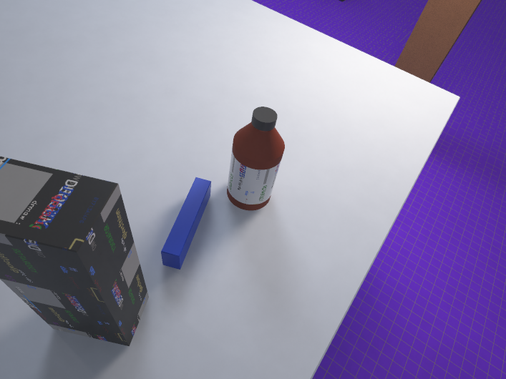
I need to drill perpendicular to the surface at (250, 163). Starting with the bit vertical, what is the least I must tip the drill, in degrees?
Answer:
89
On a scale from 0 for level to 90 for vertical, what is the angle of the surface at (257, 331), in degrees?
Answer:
0
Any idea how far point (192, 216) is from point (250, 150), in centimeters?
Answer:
11.4
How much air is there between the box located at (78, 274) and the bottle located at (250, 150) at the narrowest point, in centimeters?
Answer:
17.4
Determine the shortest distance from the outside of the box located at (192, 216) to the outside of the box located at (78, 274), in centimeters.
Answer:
4.3
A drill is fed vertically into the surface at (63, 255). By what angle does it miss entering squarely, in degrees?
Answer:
90
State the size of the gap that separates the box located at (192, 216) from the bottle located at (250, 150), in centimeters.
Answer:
2.6
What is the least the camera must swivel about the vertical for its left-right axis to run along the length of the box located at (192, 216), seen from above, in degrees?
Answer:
77
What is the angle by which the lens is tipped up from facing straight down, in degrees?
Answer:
40
